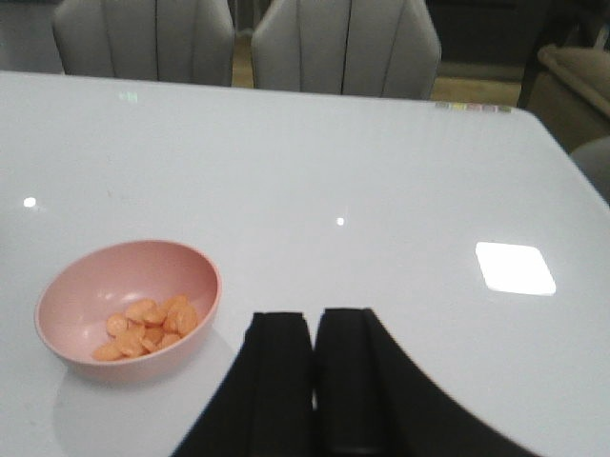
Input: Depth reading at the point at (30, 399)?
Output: That's 349 millimeters.
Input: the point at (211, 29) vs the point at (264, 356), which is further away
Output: The point at (211, 29), I'd say.
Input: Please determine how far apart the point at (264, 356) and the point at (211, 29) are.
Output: Around 1260 millimeters.
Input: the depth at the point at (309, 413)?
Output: I'd estimate 84 millimeters.
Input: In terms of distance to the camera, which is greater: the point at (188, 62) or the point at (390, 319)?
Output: The point at (188, 62) is more distant.
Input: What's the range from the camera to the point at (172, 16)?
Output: It's 1295 millimeters away.
